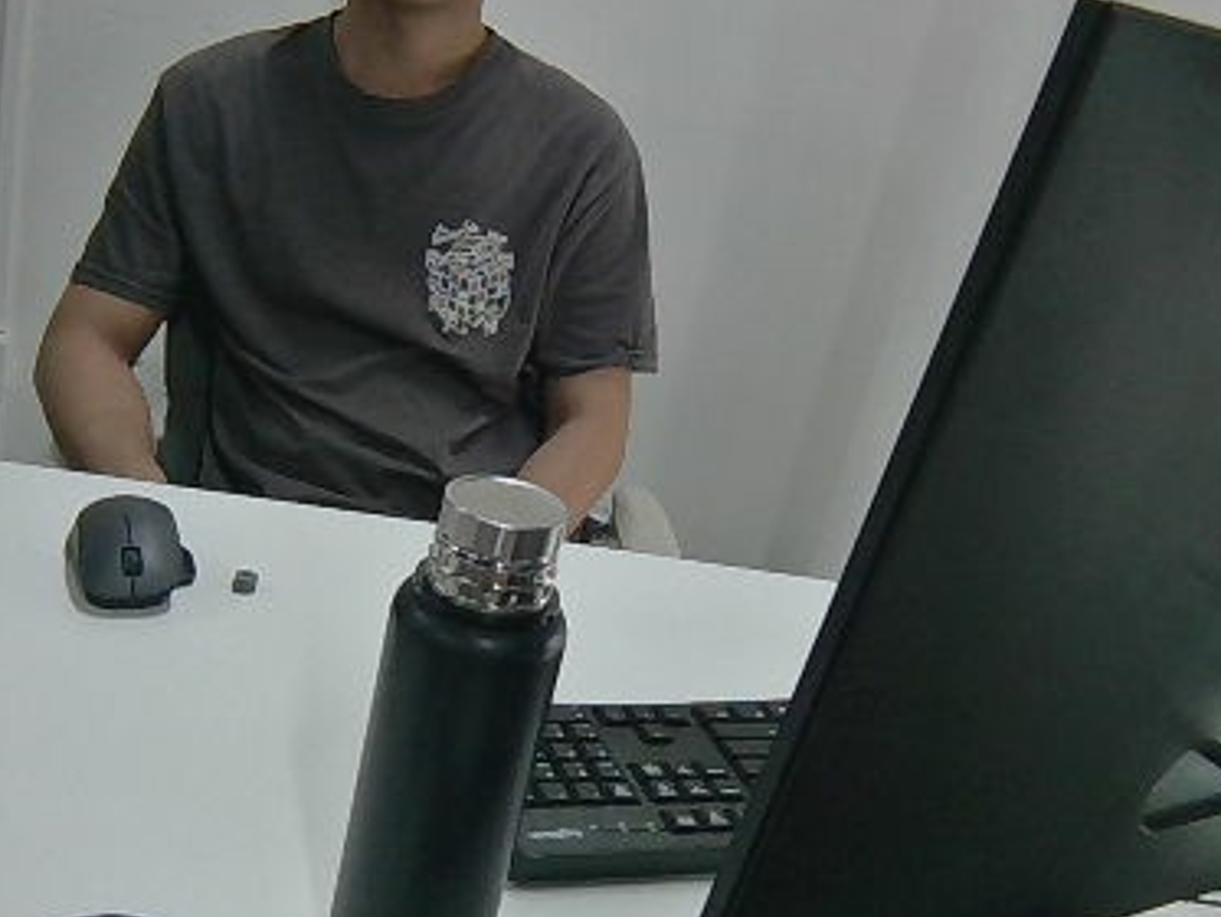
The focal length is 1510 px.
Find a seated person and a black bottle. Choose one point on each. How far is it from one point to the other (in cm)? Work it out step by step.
Seated person: pixel (384, 227), depth ~ 135.1 cm
Black bottle: pixel (440, 751), depth ~ 58.7 cm
Difference across the image ~ 40.6 cm
Depth difference = 135.1 - 58.7 = 76.4 cm
Straight-line distance = sqrt(difference across the image**2 + depth difference**2) = sqrt(40.6**2 + 76.4**2) = 86.5 cm
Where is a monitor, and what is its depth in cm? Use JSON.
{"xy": [1202, 519], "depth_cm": 46.2}
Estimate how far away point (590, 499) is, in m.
1.389
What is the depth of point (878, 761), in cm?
45.0
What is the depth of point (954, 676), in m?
0.444
